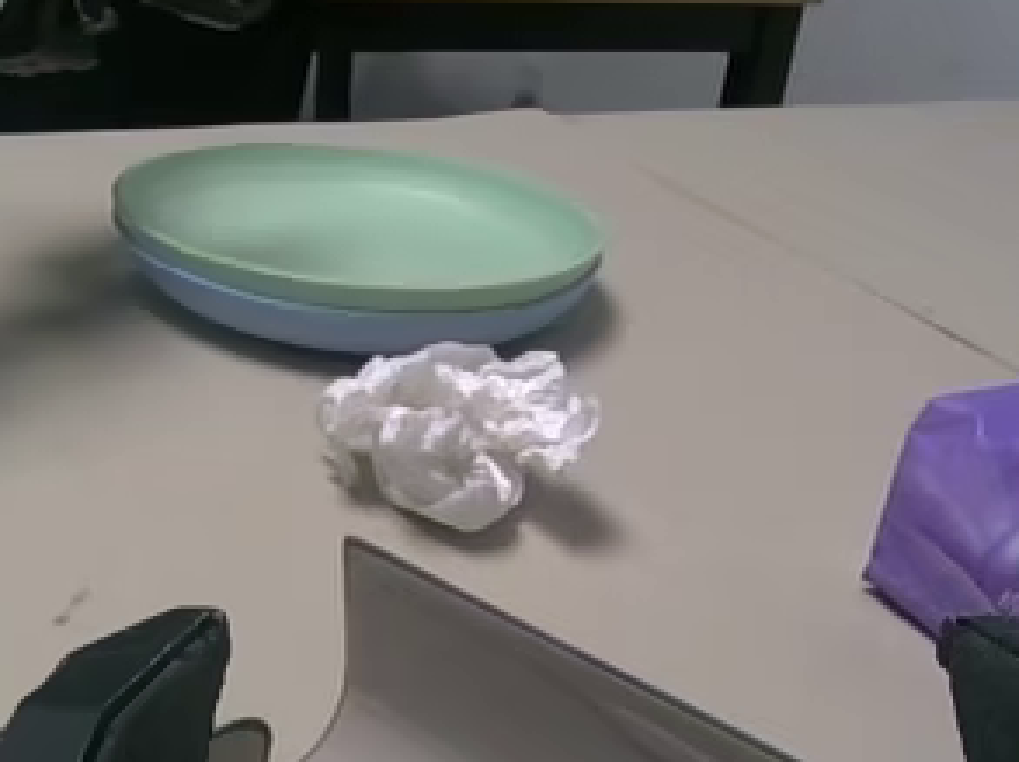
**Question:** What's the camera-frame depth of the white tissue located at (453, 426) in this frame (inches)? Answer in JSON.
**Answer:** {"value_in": 15.2}

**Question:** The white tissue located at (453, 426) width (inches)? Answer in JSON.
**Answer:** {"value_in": 2.5}

